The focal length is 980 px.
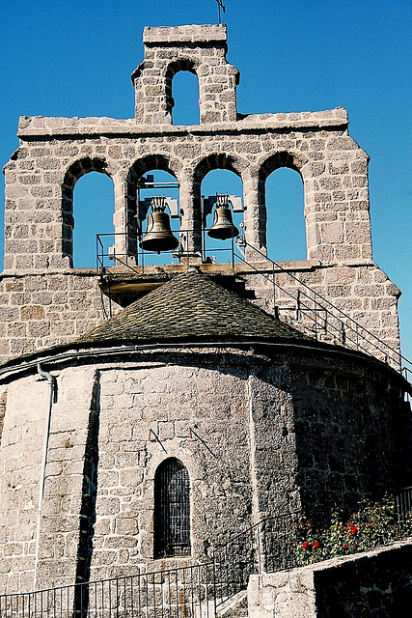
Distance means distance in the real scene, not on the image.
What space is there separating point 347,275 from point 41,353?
724 centimetres

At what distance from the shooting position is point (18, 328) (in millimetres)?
19594

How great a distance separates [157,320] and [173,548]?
364 centimetres

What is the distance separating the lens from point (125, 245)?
65.6ft

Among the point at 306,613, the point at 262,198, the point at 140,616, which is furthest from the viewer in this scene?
the point at 262,198

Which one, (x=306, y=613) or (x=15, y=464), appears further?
(x=15, y=464)

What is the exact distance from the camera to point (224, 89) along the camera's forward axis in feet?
69.2

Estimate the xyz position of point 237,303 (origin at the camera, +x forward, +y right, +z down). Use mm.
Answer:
(16500, 536, -89)

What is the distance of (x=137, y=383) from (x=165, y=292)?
3.02 meters

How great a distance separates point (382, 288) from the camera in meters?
19.7

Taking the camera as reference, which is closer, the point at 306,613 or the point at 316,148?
the point at 306,613

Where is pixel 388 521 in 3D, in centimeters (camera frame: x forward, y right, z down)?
(1416, 263, 307)

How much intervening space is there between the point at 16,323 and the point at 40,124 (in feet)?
14.6

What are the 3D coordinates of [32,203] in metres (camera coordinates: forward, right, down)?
(20.47, -3.63, -2.21)

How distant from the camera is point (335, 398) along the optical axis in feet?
50.7

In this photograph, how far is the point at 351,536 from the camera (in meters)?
12.9

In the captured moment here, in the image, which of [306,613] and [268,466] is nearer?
[306,613]

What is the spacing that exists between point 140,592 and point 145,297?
19.0ft

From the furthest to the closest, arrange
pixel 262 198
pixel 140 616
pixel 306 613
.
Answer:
pixel 262 198 → pixel 140 616 → pixel 306 613

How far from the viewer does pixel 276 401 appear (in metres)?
14.6

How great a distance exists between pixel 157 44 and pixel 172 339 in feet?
30.5

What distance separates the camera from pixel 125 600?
13273 mm

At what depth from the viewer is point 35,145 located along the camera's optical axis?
2089cm
